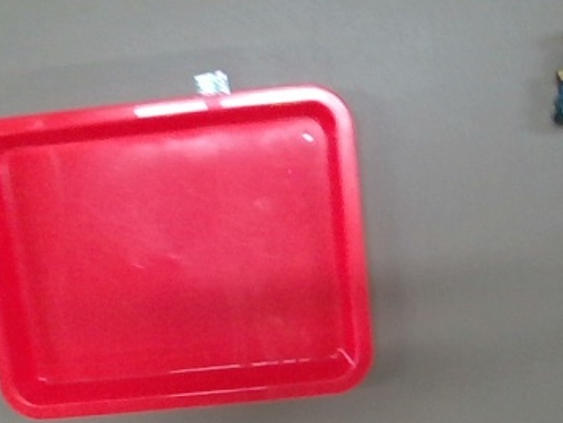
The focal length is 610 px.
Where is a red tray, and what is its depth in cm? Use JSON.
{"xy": [171, 256], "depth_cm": 54.7}
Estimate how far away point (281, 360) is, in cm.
56.1
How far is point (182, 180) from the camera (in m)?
0.54
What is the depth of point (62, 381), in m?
0.57
